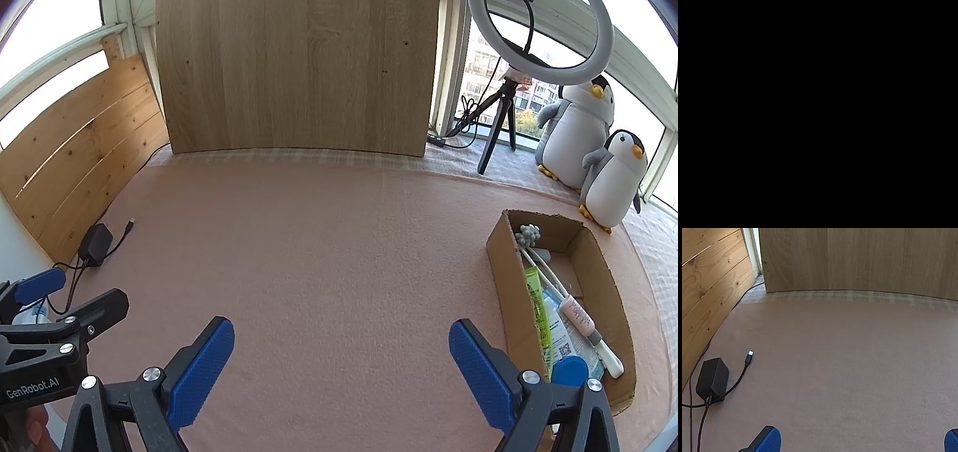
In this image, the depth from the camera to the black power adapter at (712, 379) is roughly 11.1 inches.
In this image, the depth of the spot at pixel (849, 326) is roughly 15.1 inches.
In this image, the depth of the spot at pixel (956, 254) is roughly 14.1 inches.
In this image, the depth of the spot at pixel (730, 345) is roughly 15.6 inches.
